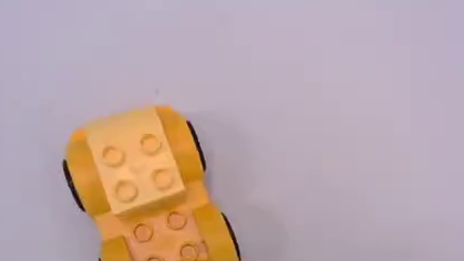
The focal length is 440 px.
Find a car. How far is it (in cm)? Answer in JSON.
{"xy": [134, 164], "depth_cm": 18.2}
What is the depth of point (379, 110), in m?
0.252
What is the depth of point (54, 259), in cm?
20.5
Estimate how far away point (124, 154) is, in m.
0.183
